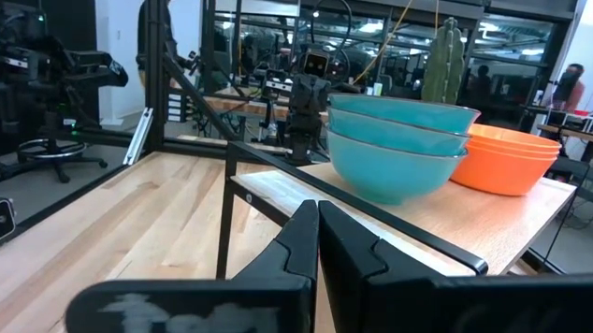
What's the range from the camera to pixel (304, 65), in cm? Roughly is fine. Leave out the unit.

64

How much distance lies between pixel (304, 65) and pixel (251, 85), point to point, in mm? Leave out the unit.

1487

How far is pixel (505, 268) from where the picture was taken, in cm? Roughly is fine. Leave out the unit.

19

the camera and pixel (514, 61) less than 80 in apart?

No

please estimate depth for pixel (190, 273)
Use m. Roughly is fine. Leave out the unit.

0.36

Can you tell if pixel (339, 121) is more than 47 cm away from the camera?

No

